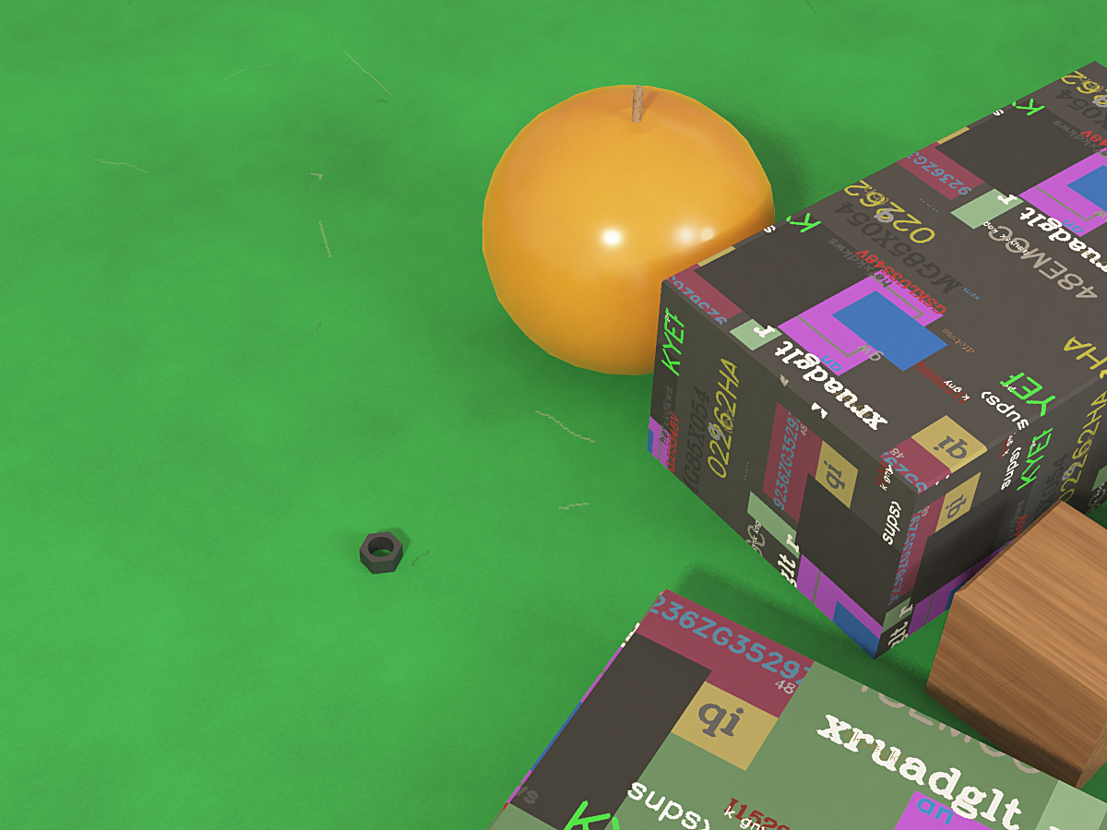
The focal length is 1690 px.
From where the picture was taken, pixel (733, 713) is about 37.6cm away.
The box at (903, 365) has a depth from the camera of 40.1cm.
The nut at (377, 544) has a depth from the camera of 43.8cm.
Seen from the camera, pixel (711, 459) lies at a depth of 44.0cm.
